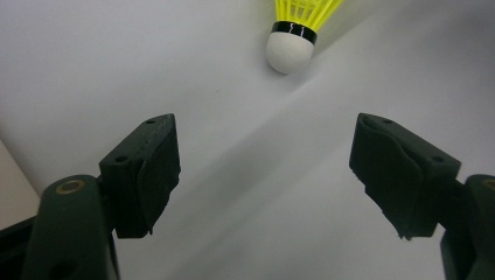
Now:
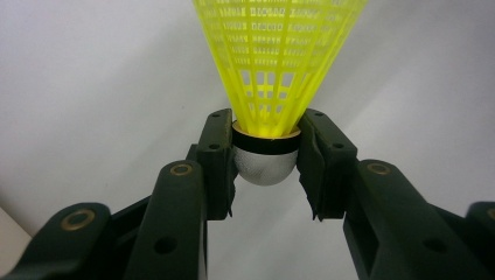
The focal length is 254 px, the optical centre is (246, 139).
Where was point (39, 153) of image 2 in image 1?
[61, 112]
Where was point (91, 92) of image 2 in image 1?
[127, 62]
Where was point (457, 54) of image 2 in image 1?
[488, 88]
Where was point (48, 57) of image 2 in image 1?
[91, 21]
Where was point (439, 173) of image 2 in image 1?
hidden
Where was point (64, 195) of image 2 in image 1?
[78, 159]
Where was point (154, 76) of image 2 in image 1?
[193, 57]
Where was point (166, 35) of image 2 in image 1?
[211, 21]
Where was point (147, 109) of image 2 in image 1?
[180, 87]
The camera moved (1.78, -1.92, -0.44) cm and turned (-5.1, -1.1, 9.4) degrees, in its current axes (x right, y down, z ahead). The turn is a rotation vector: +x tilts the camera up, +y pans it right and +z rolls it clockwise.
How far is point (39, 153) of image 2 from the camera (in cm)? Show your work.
In image 1: (61, 112)
Lens distortion: small
Without the rotation = (61, 112) rotated by (5.1, 1.1, -9.4) degrees = (63, 120)
Disparity in y = 120 - 153 = -33 px
Pixels from centre = 120 - 139 = -19 px
Depth = (focal length · move down - pixels from centre · move ahead) / disparity = (254 · (-1.92) - (-19) · (-0.44)) / (-33) = (-487.68 - 8.36) / (-33) = -496.04 / (-33) = 15.0 cm
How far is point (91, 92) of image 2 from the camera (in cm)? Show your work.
In image 1: (127, 62)
Lens distortion: small
Without the rotation = (127, 62) rotated by (5.1, 1.1, -9.4) degrees = (117, 58)
Disparity in y = 58 - 92 = -34 px
Pixels from centre = 58 - 139 = -81 px
Depth = (focal length · move down - pixels from centre · move ahead) / disparity = (254 · (-1.92) - (-81) · (-0.44)) / (-34) = (-487.68 - 35.64) / (-34) = -523.32 / (-34) = 15.4 cm
